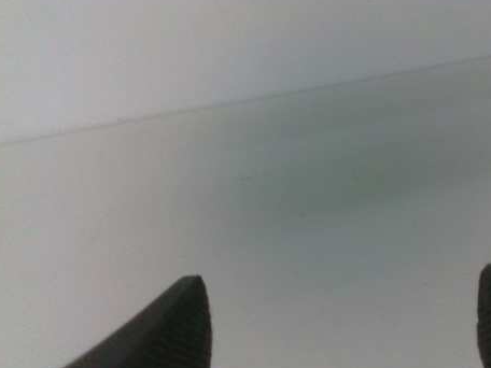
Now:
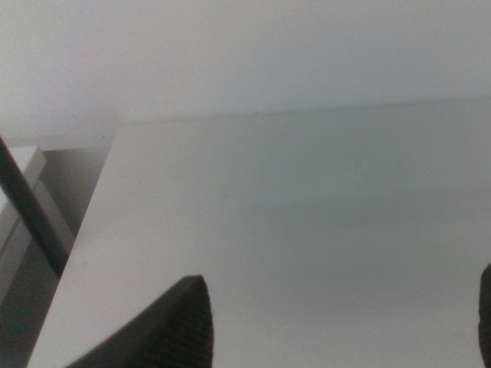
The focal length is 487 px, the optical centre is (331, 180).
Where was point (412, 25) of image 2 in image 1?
[285, 11]
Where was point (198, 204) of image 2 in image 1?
[53, 252]
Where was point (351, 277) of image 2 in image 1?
[239, 323]
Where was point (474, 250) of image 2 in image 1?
[368, 270]
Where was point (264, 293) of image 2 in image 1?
hidden
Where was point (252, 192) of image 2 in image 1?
[119, 227]
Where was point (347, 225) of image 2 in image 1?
[231, 257]
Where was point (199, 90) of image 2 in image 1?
[40, 103]
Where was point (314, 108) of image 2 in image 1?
[187, 108]
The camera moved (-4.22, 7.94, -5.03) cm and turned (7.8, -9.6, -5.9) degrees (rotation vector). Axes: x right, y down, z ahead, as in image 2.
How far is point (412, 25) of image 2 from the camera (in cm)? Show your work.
Match in image 1: (285, 11)
Lens distortion: small
Corrected for the turn = (285, 11) rotated by (-7.8, 9.6, 5.9) degrees = (381, 83)
Shift in y = 83 − 25 = 58 px
Pixels from centre = 83 − 180 = -97 px
Depth = (focal length × move down − pixels from centre × move ahead) / shift = (487 × 7.94 − (-97) × (-5.03)) / 58 = (3866.78 − 487.91) / 58 = 3378.87 / 58 = 58.3 cm
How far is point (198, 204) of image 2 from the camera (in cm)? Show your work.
Match in image 1: (53, 252)
Lens distortion: small
Corrected for the turn = (53, 252) rotated by (-7.8, 9.6, 5.9) degrees = (139, 289)
Shift in y = 289 − 204 = 85 px
Pixels from centre = 289 − 180 = 109 px
Depth = (focal length × move down − pixels from centre × move ahead) / shift = (487 × 7.94 − 109 × (-5.03)) / 85 = (3866.78 − (-548.27)) / 85 = 4415.05 / 85 = 51.9 cm
